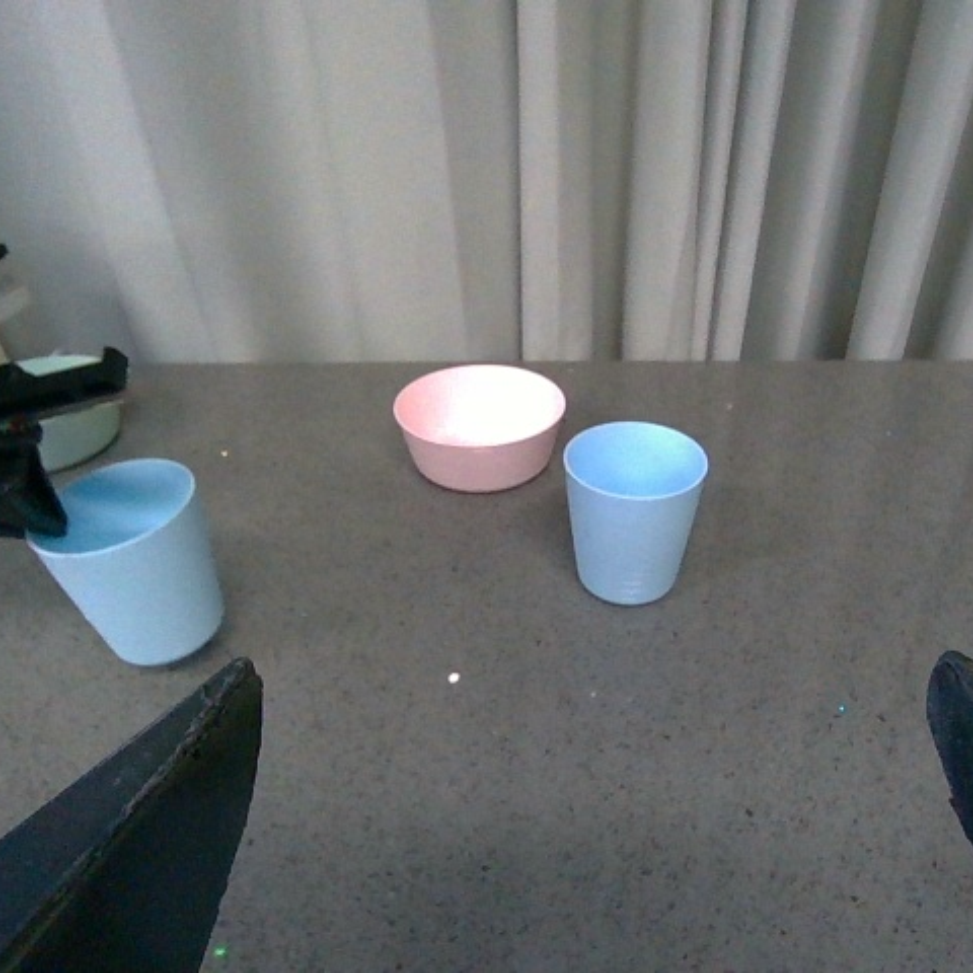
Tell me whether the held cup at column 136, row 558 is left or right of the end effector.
Left.
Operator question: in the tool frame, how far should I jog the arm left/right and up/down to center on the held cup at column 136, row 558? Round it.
Left by 18 cm / down by 13 cm.
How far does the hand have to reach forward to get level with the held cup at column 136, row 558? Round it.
22 cm.
